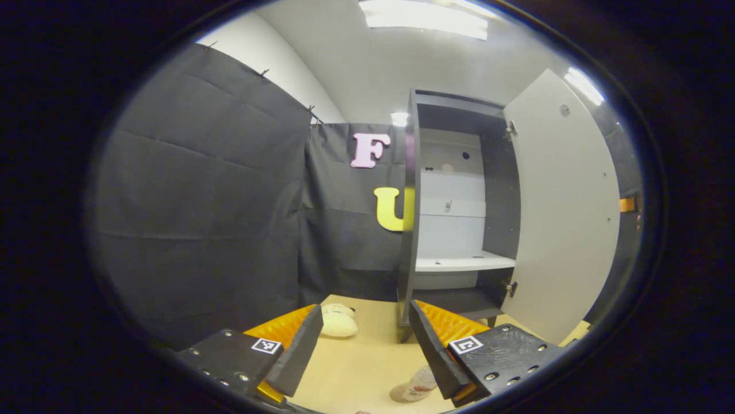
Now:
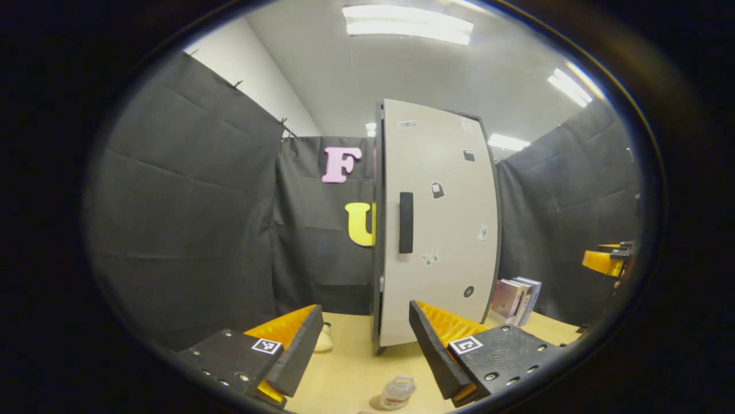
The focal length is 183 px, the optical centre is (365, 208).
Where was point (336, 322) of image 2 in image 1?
[360, 308]
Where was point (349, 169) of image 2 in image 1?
[378, 155]
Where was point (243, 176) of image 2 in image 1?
[272, 160]
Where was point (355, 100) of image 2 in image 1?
[381, 89]
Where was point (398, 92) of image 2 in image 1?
[424, 82]
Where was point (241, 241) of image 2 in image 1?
[268, 224]
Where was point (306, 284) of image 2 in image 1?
[332, 268]
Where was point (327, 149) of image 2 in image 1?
[356, 135]
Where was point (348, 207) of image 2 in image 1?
[377, 191]
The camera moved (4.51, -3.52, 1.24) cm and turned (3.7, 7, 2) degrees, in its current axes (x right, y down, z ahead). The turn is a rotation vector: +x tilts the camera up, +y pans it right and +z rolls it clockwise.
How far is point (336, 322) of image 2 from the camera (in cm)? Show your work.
Same point in image 1: (360, 308)
Lens distortion: too large to triangulate
Depth: about 78.3 cm
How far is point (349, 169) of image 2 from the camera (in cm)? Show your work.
Same point in image 1: (378, 155)
Lens distortion: too large to triangulate
Depth: about 149.9 cm
